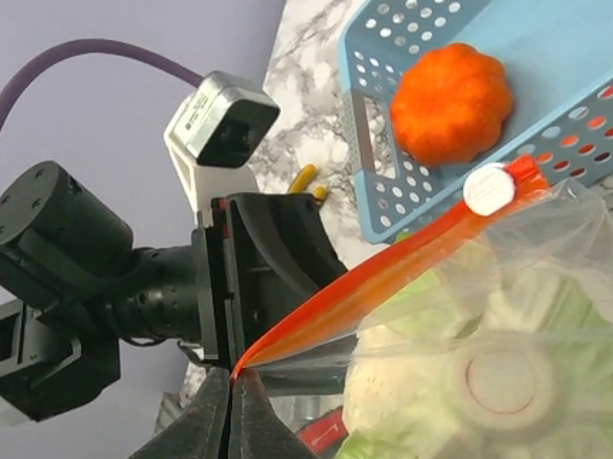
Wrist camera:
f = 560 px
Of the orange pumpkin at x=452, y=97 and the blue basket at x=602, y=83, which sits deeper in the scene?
The orange pumpkin
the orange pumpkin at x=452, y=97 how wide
~0.077 meters
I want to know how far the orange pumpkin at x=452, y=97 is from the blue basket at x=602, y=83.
~0.128 meters
